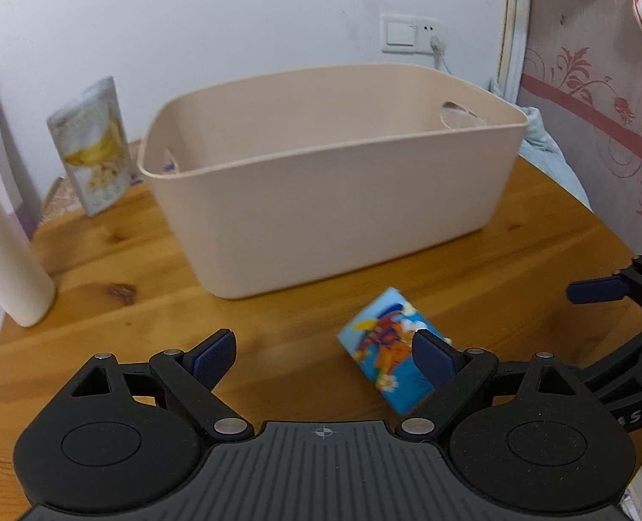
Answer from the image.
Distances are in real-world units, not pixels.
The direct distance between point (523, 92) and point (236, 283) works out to 893 mm.
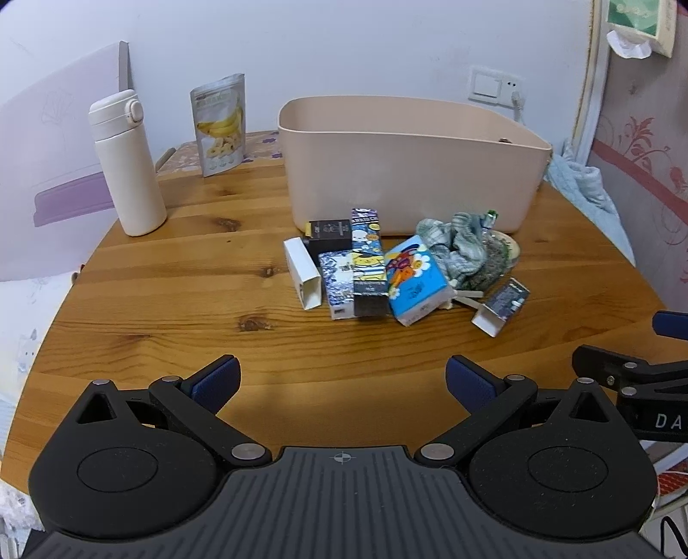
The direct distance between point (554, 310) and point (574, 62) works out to 828 mm.
